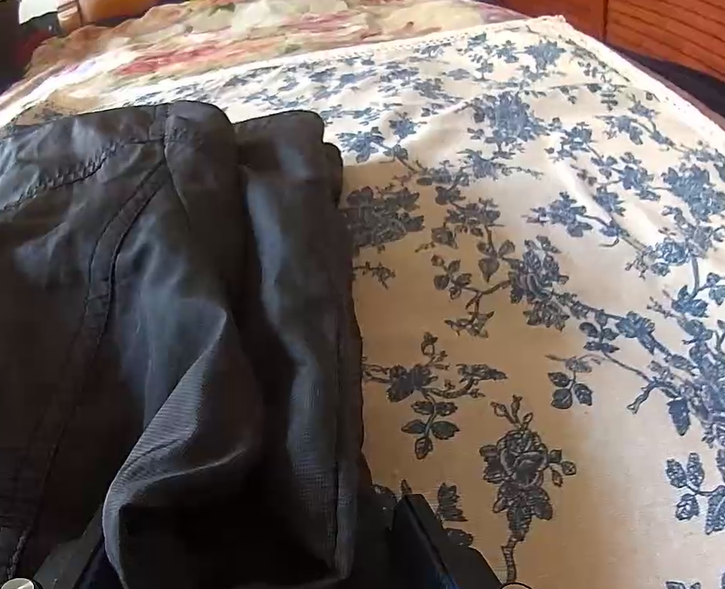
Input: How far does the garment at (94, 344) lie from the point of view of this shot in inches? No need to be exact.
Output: 5 inches
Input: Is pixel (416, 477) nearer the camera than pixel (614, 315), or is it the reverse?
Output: Pixel (416, 477)
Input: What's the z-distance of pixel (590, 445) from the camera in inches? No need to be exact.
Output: 6 inches
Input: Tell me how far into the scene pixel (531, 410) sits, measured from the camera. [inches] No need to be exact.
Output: 6 inches
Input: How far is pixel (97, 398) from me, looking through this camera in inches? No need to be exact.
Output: 5 inches
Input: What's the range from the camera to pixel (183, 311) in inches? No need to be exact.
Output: 5 inches
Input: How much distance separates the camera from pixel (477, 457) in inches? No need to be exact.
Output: 6 inches
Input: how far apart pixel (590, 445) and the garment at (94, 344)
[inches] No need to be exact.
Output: 7 inches
